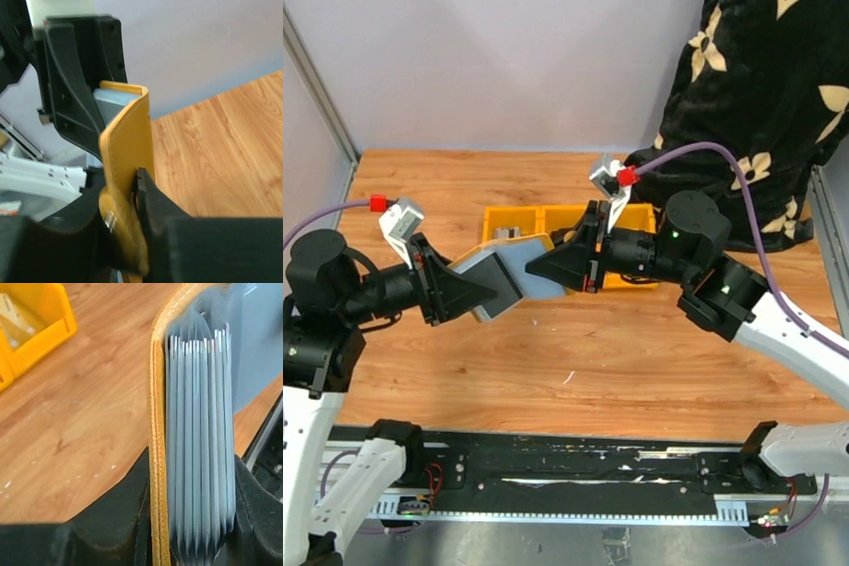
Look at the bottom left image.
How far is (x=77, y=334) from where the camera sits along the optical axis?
0.60 metres

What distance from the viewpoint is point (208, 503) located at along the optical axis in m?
0.09

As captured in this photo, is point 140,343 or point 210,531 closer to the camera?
point 210,531

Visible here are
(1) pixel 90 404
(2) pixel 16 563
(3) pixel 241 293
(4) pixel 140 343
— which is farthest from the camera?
(4) pixel 140 343

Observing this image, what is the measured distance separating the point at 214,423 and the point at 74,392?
1.552ft

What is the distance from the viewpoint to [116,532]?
0.255 ft

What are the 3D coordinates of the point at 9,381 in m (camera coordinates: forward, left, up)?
(0.495, 0.153, 0.052)

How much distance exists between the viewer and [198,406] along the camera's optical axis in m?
0.10

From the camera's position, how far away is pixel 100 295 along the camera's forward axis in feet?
2.16

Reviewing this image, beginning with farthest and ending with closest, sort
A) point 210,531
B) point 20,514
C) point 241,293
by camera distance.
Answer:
point 20,514, point 241,293, point 210,531

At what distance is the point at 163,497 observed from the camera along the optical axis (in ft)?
0.31

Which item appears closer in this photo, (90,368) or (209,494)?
(209,494)

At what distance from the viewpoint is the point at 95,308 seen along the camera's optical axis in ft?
2.10

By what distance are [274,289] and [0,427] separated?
16.83 inches

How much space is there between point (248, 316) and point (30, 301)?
498 millimetres

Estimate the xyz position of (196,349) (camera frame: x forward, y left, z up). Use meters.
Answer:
(0.097, -0.014, 0.018)

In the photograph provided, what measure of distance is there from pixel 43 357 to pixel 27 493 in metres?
0.18

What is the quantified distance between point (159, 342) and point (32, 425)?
0.44 metres

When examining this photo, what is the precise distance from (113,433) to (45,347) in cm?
14.1

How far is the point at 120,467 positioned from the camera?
20.81 inches

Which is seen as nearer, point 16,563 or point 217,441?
point 16,563

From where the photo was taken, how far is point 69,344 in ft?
1.94

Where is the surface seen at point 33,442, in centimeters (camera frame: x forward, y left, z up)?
(50.3, 12.7, -2.0)
